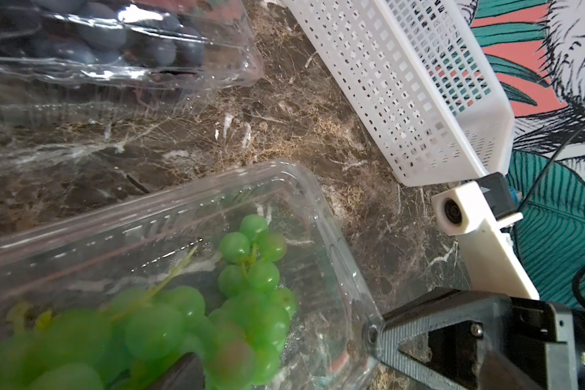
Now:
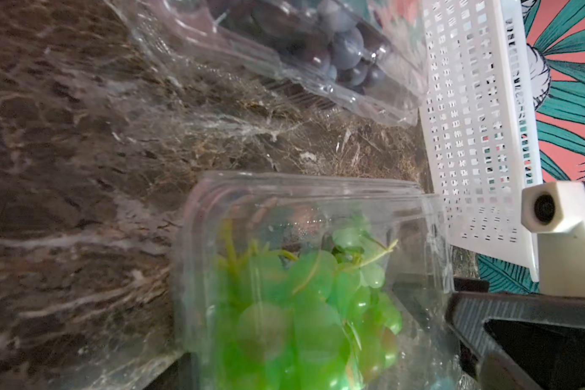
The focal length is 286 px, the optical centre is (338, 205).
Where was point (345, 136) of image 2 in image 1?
[226, 121]
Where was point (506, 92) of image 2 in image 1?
[381, 6]
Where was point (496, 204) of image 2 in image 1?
[427, 126]
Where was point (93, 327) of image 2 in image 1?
out of view
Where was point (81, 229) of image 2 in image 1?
out of view
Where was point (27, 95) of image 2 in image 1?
out of view
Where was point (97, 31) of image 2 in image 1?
out of view
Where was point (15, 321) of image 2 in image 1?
out of view
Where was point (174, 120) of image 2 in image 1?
out of view
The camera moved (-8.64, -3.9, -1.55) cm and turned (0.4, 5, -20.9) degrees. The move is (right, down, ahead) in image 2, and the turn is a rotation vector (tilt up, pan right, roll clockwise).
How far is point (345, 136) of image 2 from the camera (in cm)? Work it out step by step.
In image 1: (226, 121)
Lens distortion: small
Without the rotation = (226, 121) rotated by (-0.4, -5, 20.9) degrees = (236, 80)
Shift in x = 236 - 345 = -109 px
Pixels from centre = 236 - 338 = -102 px
Depth = (focal length · move right - pixels from centre · move ahead) / shift = (286 · (-8.64) - (-102) · (-1.55)) / (-109) = (-2471.04 - 158.1) / (-109) = -2629.14 / (-109) = 24.1 cm
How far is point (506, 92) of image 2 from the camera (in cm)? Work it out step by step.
In image 1: (381, 6)
Lens distortion: small, but non-square pixels can throw off triangulation
Depth ≈ 26.2 cm
